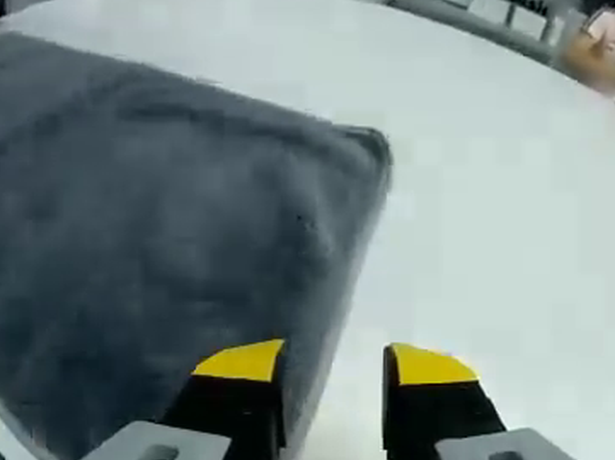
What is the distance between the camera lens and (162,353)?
0.15 meters

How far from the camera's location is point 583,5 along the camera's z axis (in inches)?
66.49

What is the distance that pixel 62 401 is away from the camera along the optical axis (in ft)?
0.40

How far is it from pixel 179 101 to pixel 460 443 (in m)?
0.34

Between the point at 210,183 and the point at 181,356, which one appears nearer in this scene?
the point at 181,356

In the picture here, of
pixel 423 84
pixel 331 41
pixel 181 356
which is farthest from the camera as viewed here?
pixel 331 41

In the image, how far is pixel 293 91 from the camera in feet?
1.21

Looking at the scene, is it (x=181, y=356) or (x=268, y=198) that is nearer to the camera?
(x=181, y=356)

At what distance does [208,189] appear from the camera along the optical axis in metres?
0.24

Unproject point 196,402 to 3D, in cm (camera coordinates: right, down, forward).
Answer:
(-2.6, 4.2, 7.7)

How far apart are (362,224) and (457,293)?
0.253 ft

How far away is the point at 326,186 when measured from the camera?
25.7 cm

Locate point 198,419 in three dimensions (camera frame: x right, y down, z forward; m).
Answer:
(-0.024, 0.043, 0.070)

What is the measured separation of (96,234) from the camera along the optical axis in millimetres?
192

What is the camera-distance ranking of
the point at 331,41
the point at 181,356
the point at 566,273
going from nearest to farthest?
the point at 181,356 → the point at 566,273 → the point at 331,41

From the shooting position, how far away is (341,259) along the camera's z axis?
8.25 inches

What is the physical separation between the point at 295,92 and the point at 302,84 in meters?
0.03

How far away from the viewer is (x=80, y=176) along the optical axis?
223mm

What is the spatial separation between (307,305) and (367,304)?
3.6 cm

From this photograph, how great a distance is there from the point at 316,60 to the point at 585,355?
1.505 ft

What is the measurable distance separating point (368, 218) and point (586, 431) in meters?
0.21

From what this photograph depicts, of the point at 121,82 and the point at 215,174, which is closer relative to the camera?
the point at 215,174

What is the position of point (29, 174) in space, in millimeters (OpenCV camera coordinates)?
(-214, -33, 214)
